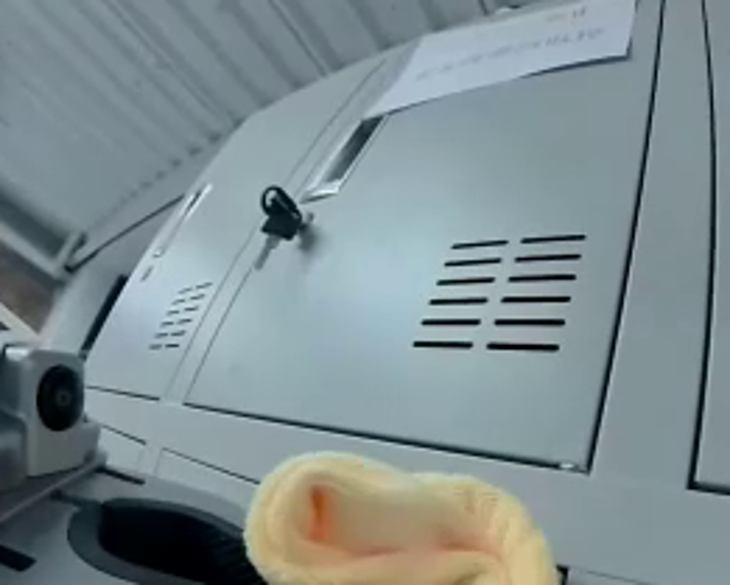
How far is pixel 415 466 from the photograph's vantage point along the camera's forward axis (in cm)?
14.2

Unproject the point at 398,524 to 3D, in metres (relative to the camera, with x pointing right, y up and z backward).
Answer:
(0.005, -0.050, -0.083)

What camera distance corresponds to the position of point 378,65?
490mm

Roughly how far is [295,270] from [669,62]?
0.265m

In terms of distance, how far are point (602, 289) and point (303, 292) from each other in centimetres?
17.1

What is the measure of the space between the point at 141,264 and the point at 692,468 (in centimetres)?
62.2

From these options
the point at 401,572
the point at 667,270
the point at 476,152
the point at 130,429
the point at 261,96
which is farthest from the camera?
the point at 261,96

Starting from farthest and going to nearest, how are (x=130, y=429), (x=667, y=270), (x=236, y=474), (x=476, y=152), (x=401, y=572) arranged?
(x=130, y=429), (x=476, y=152), (x=236, y=474), (x=667, y=270), (x=401, y=572)

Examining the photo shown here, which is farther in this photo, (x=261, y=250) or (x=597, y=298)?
(x=261, y=250)

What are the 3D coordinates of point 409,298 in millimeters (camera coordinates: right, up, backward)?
(20, -2, -201)

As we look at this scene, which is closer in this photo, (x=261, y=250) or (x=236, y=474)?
(x=236, y=474)

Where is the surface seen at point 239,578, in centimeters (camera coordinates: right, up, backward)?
(-4.3, -8.0, -11.0)

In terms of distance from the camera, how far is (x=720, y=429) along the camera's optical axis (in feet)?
0.285

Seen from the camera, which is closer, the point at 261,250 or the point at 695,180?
the point at 695,180

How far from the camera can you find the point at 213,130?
256.5 cm

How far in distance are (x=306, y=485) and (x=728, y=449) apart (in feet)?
0.389

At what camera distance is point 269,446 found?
198 millimetres

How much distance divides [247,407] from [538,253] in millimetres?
166

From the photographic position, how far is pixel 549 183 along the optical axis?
0.650 ft

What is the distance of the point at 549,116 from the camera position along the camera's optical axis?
239 millimetres

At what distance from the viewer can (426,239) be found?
0.732 ft

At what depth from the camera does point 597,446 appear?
0.107 meters

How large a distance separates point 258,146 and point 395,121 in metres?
0.250
